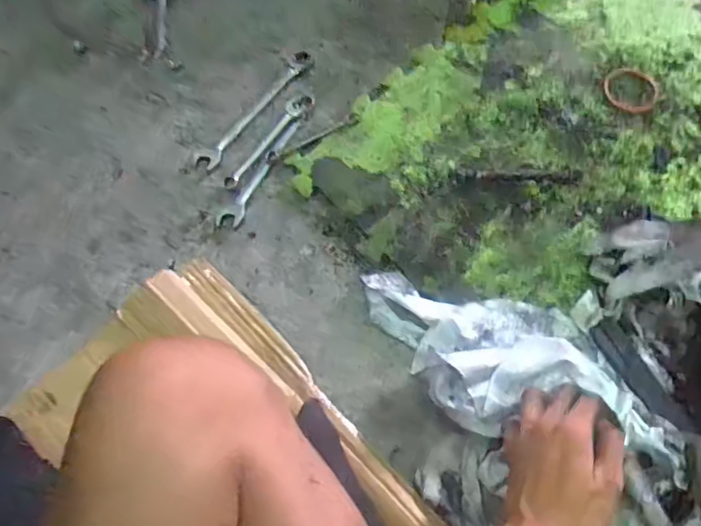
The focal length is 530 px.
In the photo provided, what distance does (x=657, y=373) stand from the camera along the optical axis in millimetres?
514

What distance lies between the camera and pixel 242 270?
605 mm

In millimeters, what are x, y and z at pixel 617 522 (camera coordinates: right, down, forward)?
(204, 198, 396)

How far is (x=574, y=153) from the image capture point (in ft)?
2.06

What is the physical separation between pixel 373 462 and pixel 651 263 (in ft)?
1.11

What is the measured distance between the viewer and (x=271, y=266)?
61.1cm

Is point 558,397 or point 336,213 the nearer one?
point 558,397

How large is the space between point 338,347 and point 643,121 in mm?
459

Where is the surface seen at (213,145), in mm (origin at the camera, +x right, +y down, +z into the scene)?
(-168, -145, 669)

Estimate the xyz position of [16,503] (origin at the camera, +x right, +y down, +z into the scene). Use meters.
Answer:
(-0.295, 0.213, 0.489)

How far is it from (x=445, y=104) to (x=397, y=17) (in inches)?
6.50

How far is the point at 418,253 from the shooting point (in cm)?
59.6

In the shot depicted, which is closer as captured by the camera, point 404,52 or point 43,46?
point 404,52

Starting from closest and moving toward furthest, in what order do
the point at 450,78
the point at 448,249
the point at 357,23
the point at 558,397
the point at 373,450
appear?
the point at 558,397
the point at 373,450
the point at 448,249
the point at 450,78
the point at 357,23

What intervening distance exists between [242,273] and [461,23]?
1.471 feet

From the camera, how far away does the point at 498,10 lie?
28.38 inches

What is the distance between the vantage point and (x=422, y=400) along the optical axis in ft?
1.78

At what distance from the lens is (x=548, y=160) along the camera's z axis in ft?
2.05

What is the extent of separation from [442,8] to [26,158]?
1.900 feet

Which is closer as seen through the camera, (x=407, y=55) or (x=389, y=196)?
(x=389, y=196)

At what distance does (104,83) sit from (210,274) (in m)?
0.34

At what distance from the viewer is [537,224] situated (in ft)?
1.96

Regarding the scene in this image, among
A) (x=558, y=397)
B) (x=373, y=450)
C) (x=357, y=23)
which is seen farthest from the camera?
(x=357, y=23)
